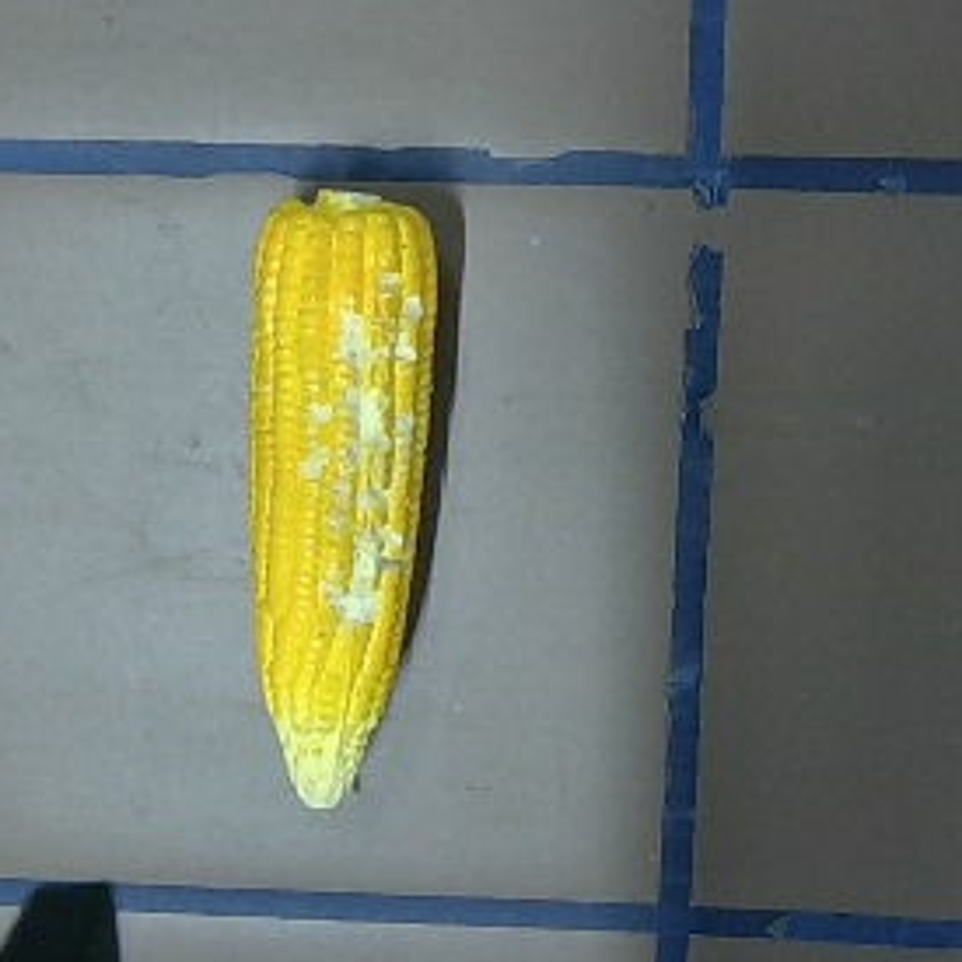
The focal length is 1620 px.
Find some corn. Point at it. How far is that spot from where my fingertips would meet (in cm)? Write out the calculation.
Where the fingertips would meet: pixel (600, 917), depth ≈ 16.0 cm
Corn: pixel (344, 260), depth ≈ 43.4 cm
Forward = object depth - fingertip depth = 43.4 - 16.0 = 27.4 cm
Right of the fingertips ≈ -4.7 cm
Down from the fingertips ≈ -7.7 cm
Total distance = √(forward² + right² + down²) = √(27.4² + (-4.7)² + (-7.7)²) = 28.8 cm
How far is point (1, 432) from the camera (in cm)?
49.4
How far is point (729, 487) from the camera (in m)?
0.49
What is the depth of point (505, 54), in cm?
46.5
